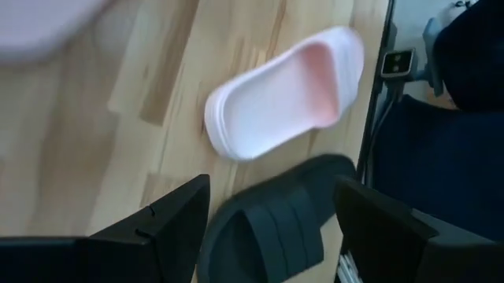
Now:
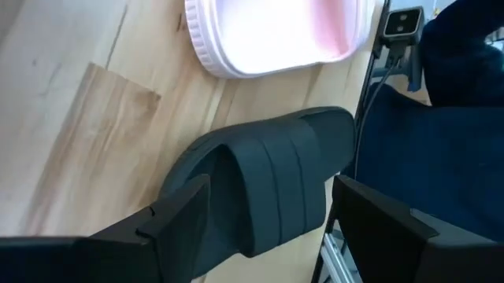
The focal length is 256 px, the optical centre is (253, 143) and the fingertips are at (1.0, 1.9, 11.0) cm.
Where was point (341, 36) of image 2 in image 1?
[334, 100]
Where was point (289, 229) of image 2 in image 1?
[294, 268]
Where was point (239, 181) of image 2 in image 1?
[252, 238]
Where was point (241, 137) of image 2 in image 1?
[253, 203]
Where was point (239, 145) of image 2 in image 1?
[251, 210]
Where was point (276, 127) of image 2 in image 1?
[279, 193]
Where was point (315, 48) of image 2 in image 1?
[309, 116]
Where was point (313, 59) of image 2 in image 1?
[309, 125]
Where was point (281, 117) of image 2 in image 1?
[287, 173]
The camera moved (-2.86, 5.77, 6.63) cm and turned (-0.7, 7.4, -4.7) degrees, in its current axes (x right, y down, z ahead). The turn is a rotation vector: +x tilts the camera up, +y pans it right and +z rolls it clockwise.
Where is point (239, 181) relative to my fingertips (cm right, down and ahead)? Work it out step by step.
In image 1: (252, 238)
Lens distortion: small
Corrected for the turn = (252, 238) rotated by (0.7, -7.4, 4.7) degrees = (211, 234)
Disparity in y = 234 - 181 = 53 px
Pixels from centre = 234 - 143 = 91 px
Depth = (focal length × move down - pixels from centre × move ahead) / disparity = (256 × 5.77 - 91 × 6.63) / 53 = (1477.12 - 603.33) / 53 = 873.79 / 53 = 16.5 cm
Right of the camera = (x - centre x) × depth / focal length = (239 - 253) × 16.5 / 256 = -0.9 cm
Down from the camera = (y - centre y) × depth / focal length = (181 - 143) × 16.5 / 256 = 2.4 cm
From the fingertips = (right, down, depth) - fingertips = (-0.9, 2.4, 16.5) - (1.0, 1.9, 11.0) = (-1.9, 0.5, 5.5) cm
Is that point where the fingertips would close? no
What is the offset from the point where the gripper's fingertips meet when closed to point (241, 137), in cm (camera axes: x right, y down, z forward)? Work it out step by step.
In image 1: (253, 203)
Lens distortion: small
Corrected for the turn = (253, 203) rotated by (0.7, -7.4, 4.7) degrees = (215, 199)
Disparity in y = 199 - 137 = 62 px
Pixels from centre = 199 - 143 = 56 px
Depth = (focal length × move down - pixels from centre × move ahead) / disparity = (256 × 5.77 - 56 × 6.63) / 62 = (1477.12 - 371.28) / 62 = 1105.84 / 62 = 17.8 cm
Right of the camera = (x - centre x) × depth / focal length = (241 - 253) × 17.8 / 256 = -0.8 cm
Down from the camera = (y - centre y) × depth / focal length = (137 - 143) × 17.8 / 256 = -0.4 cm
From the fingertips = (right, down, depth) - fingertips = (-0.8, -0.4, 17.8) - (1.0, 1.9, 11.0) = (-1.8, -2.3, 6.8) cm
Is that point where the fingertips would close? no
